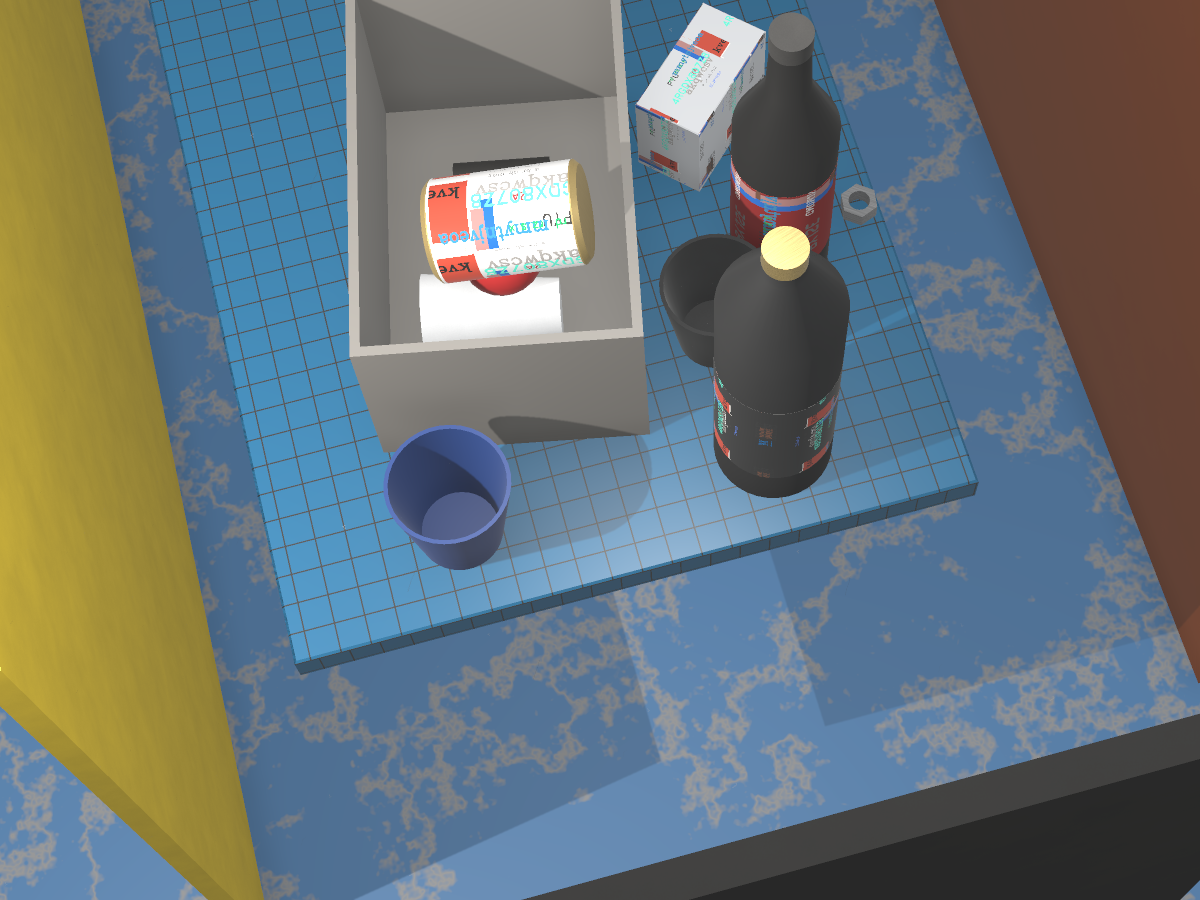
Question: How far does the spot at (406, 252) lie from the point of view of this shot?
Answer: 1.72 m

Question: Estimate the camera's range to the bottle @ (785, 144).
Answer: 1.51 m

Question: how far apart the can @ (507, 221) and the box @ (698, 96)
Answer: 0.23 m

Question: Would the spot at (1016, 55) be more than 1.2 m from the camera in this shot? Reply YES or NO.
Answer: YES

